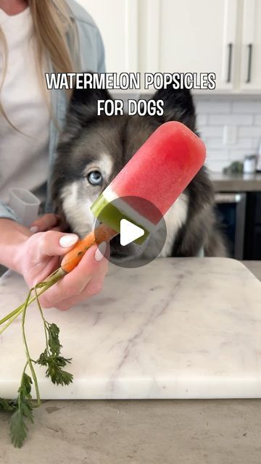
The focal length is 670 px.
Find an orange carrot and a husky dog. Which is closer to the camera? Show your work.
Orange carrot: at (85, 246), depth: about 62.5 cm
Husky dog: at (109, 156), depth: about 110.3 cm
Compare the depths: 62.5 < 110.3
Answer: orange carrot
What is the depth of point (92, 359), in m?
0.607
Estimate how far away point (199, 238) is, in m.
1.167
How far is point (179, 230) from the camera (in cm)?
116.5
